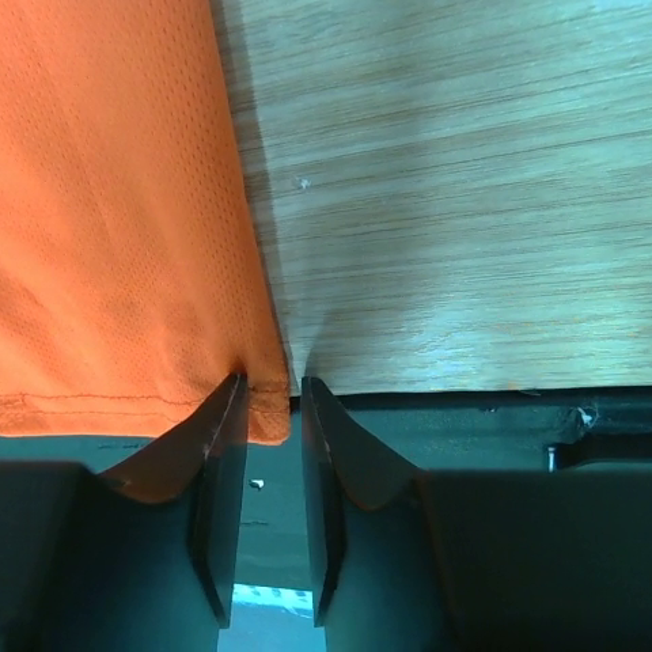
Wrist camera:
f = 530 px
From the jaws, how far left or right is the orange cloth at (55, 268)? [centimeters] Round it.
6 cm left.

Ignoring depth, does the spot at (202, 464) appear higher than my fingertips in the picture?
No.

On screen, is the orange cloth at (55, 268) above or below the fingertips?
Above.

